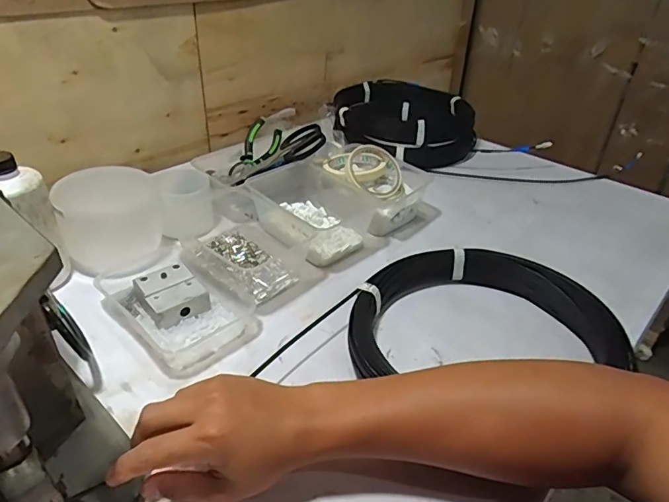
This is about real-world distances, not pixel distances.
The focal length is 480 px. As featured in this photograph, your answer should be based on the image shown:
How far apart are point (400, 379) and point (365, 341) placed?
0.350 ft

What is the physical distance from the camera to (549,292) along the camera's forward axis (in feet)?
1.86

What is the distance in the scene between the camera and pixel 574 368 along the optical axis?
36.6 cm

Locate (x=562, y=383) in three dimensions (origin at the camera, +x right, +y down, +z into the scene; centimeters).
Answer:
(16.7, 9.7, 35.3)

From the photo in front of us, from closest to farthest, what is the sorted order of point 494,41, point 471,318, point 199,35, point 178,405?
point 178,405, point 471,318, point 199,35, point 494,41

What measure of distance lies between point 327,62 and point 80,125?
61.1 centimetres

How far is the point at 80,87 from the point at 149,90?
0.399ft

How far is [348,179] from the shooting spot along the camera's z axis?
69.7 cm

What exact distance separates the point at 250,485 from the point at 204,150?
33.05 inches

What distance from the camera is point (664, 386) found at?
1.116 feet

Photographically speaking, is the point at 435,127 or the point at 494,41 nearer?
the point at 435,127

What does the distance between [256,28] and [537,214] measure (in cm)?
67.8

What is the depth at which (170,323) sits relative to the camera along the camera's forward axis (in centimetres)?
53.7

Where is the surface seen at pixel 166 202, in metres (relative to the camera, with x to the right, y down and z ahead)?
(-0.230, -0.067, 0.663)

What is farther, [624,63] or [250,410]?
[624,63]

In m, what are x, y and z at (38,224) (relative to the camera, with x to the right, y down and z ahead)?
(-0.329, -0.029, 0.537)

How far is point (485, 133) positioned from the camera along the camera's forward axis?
1.88 metres

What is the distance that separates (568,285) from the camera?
0.55m

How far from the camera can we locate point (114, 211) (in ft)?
2.08

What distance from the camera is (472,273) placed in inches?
24.01

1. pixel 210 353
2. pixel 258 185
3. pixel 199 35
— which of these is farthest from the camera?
pixel 199 35

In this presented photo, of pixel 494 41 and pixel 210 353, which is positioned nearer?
pixel 210 353

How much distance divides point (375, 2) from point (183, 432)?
1.28 m
